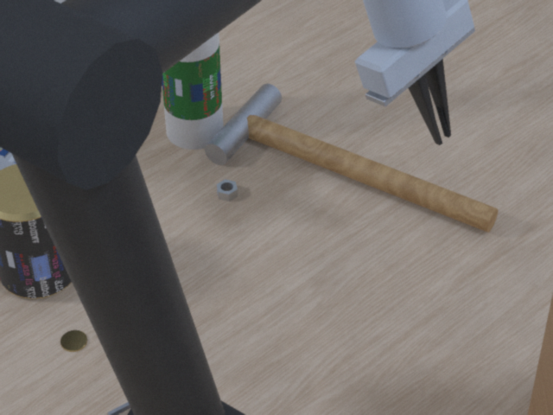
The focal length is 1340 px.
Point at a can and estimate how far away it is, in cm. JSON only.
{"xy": [26, 243], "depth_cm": 118.3}
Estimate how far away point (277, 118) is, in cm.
141.8
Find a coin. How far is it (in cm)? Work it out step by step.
Pixel: (73, 341)
Opposite edges: (60, 341), (86, 341)
Apparent size = 86 − 60 = 26 px
Actual size ≈ 2.3 cm
Depth = focal length × actual size ÷ apparent size = 1340 × 2.3 ÷ 26 = 118.5 cm
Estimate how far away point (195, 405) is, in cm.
88.1
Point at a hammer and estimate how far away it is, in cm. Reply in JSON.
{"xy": [340, 161], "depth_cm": 133.8}
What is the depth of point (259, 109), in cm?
139.2
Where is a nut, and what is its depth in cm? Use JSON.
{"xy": [226, 194], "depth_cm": 132.3}
